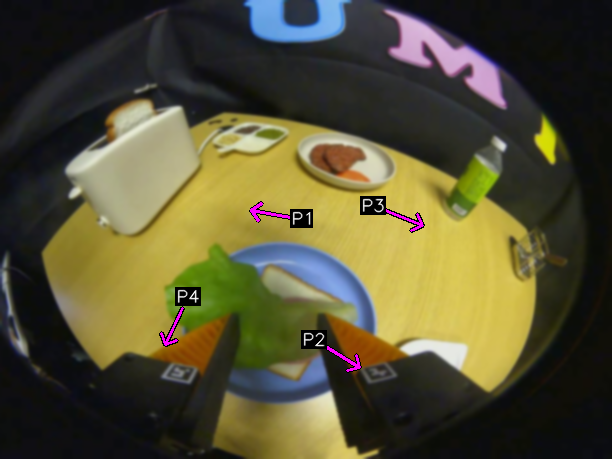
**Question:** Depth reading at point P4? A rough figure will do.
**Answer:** The photo places point P4 at a depth of 17cm.

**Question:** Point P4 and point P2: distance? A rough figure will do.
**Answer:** The 3D distance between point P4 and point P2 comes to 23cm.

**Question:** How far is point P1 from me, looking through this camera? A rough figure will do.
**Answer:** The depth of point P1 is 31cm.

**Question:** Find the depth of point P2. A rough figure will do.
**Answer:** The z-distance from the camera to point P2 is 7cm.

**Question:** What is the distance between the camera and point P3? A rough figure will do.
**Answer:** Relative to the camera, point P3 sits at a depth of 33cm.

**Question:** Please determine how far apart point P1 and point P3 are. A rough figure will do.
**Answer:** In the real scene, point P1 and point P3 are separated by 29cm, point to point.

